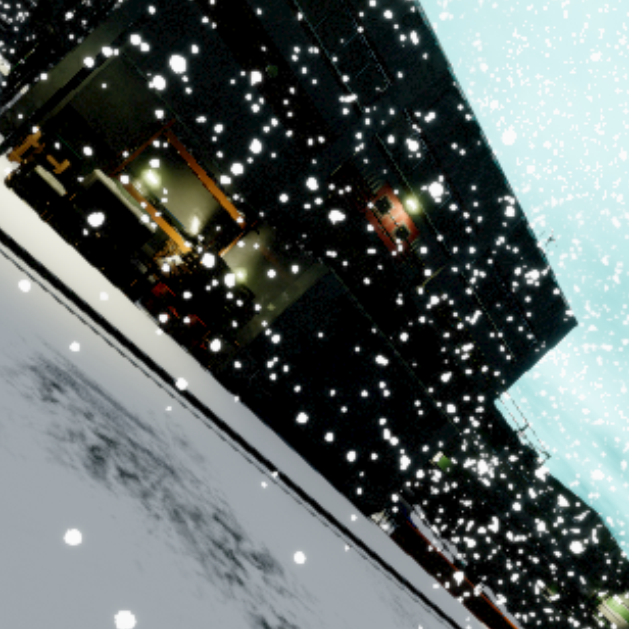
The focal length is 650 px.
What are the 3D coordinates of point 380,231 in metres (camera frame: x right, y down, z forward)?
(3.07, -3.49, 29.97)

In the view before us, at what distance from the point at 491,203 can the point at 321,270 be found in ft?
46.5

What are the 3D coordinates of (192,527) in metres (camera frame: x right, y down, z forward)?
(-1.72, 3.08, 9.13)

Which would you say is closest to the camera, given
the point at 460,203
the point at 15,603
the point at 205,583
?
the point at 15,603

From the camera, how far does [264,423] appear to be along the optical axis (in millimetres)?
21435

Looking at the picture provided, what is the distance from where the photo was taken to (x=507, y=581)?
55.5 meters

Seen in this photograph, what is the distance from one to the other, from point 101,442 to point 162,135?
18.5 meters

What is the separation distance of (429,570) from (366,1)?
2300cm

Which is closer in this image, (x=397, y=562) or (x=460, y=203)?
(x=397, y=562)

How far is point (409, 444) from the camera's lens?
956 inches

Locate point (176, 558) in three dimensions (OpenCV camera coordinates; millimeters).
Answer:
(-1679, 3017, 7797)

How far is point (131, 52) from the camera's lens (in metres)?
24.4

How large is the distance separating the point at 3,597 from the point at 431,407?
67.3ft

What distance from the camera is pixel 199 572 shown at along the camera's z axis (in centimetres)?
800

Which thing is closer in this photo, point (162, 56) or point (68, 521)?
point (68, 521)

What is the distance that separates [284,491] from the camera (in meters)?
16.7

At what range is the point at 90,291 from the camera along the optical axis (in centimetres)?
1521

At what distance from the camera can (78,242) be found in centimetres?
1797

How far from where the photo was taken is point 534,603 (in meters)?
52.4

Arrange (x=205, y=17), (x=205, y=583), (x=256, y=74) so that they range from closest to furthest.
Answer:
(x=205, y=583) → (x=256, y=74) → (x=205, y=17)

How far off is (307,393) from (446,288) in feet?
41.7

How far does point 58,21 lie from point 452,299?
20.1m
